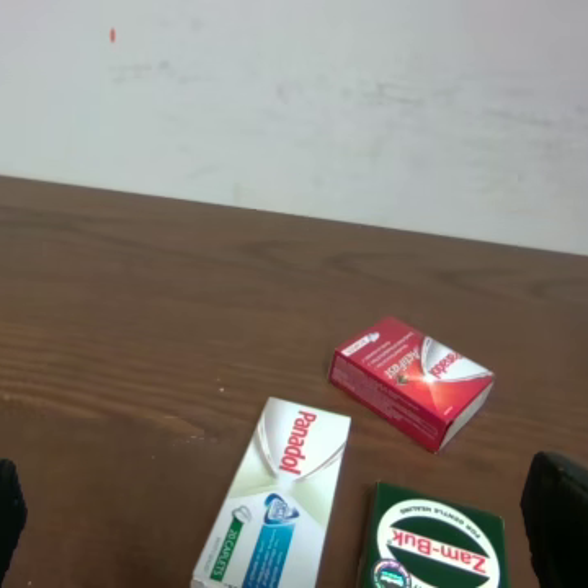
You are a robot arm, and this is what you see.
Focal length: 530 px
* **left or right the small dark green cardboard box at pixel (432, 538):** right
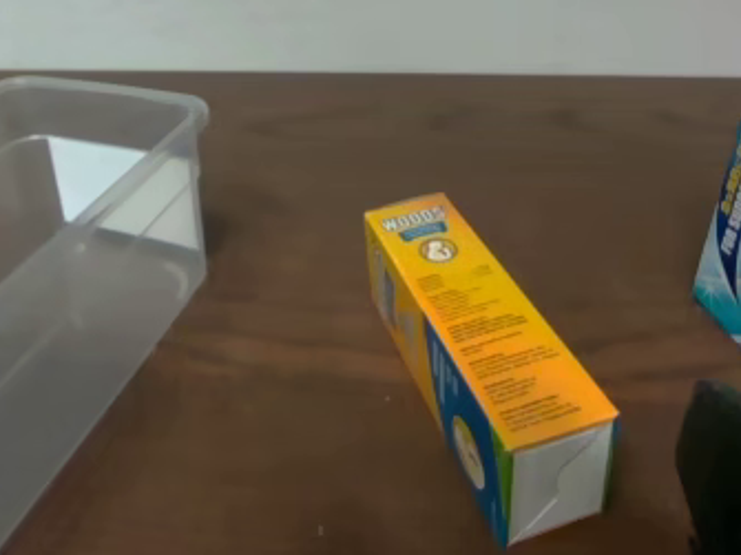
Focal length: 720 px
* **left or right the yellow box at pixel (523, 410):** right
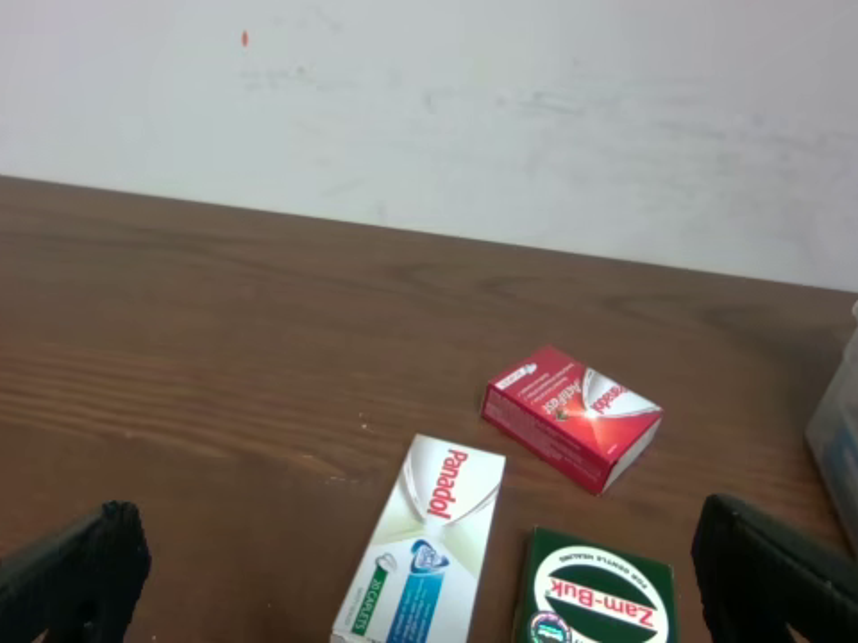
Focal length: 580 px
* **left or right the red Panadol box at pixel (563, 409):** right
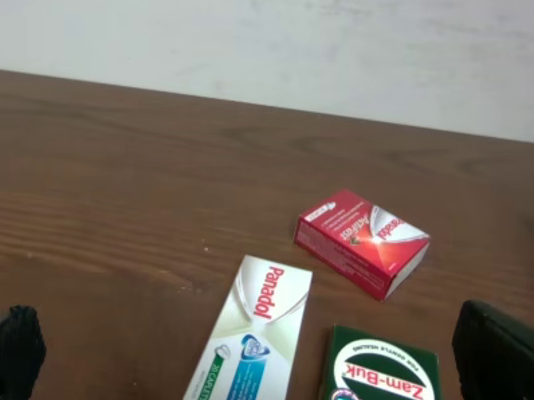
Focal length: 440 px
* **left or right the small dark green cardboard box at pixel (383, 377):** right
